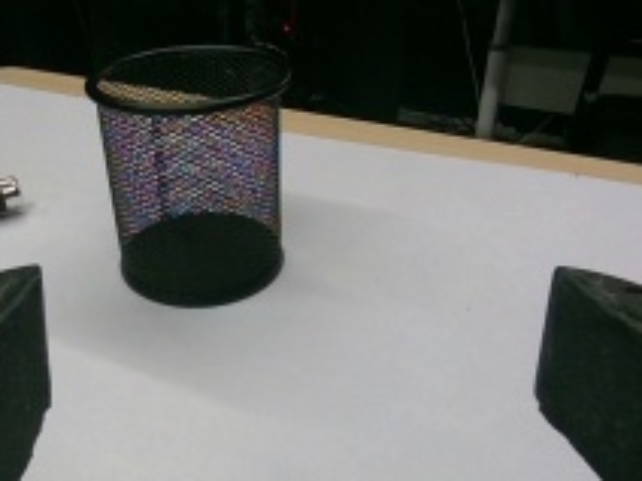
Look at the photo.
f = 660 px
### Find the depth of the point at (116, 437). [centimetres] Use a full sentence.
The depth of the point at (116, 437) is 23.2 centimetres.

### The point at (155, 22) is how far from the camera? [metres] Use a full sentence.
The estimated depth of the point at (155, 22) from the camera is 1.638 metres.

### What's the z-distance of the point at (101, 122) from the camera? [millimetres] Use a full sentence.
From the lens, the point at (101, 122) is about 274 millimetres away.

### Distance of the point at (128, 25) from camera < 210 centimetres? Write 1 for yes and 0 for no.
1

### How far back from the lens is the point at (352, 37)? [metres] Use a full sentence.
The distance from the camera to the point at (352, 37) is 1.929 metres.

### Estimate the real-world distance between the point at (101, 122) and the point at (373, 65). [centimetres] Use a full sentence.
In the real scene, the point at (101, 122) and the point at (373, 65) are separated by 166.3 centimetres, point to point.

